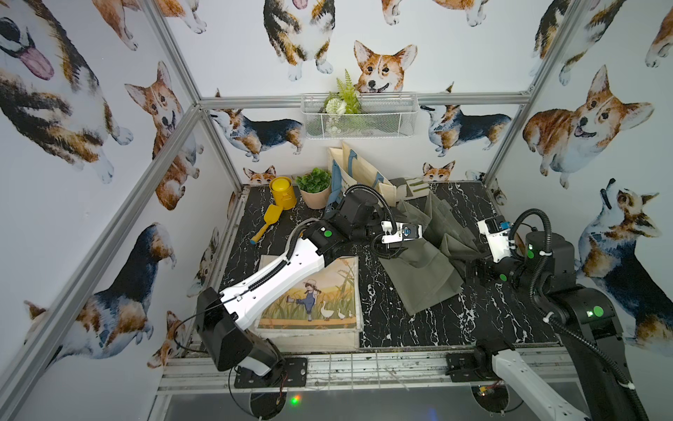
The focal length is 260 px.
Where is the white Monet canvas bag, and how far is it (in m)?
(348, 338), 0.798 m
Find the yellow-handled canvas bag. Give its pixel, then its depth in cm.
(330, 301), 85.0 cm
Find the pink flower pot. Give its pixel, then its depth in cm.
(311, 199), 107.7 cm
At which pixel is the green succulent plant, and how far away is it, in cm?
(318, 180), 105.0 cm
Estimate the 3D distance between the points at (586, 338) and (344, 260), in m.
0.67
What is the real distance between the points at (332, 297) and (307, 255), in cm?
42.8
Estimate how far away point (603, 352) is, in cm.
38.6
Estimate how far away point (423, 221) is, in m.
0.78
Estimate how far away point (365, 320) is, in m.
0.85
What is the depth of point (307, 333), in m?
0.79
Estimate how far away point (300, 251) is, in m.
0.49
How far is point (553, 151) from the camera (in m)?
0.88
